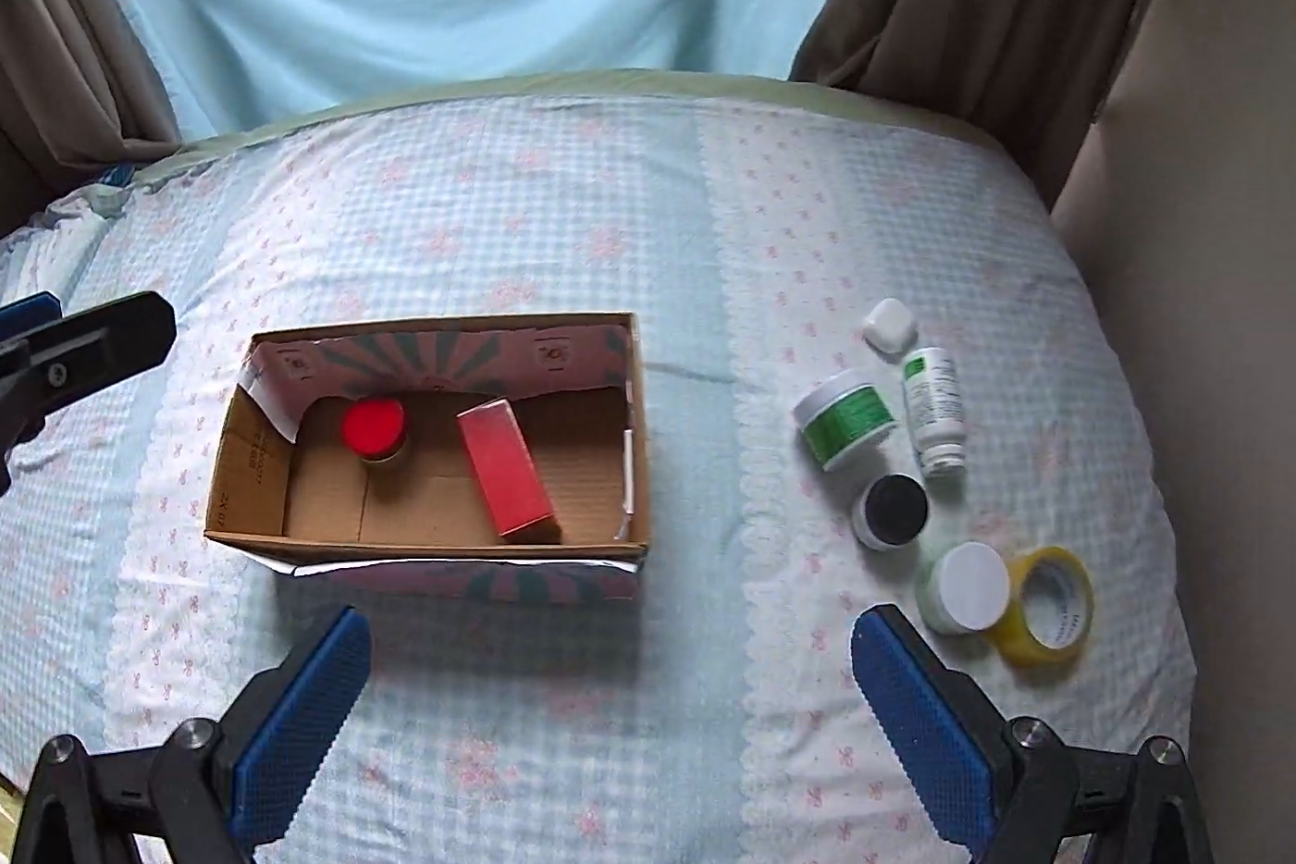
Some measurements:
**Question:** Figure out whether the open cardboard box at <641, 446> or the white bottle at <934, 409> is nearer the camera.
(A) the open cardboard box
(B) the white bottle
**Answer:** A

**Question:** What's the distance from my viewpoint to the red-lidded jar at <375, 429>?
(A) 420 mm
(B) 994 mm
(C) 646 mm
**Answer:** A

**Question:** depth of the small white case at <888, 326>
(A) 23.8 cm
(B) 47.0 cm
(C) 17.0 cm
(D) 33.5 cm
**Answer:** B

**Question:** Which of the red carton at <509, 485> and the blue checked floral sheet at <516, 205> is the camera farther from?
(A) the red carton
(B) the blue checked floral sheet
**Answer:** B

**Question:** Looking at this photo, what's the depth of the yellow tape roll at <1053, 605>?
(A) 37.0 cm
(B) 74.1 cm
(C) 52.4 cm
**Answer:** A

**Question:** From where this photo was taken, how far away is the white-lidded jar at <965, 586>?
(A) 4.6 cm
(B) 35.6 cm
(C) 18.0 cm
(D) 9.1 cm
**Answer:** B

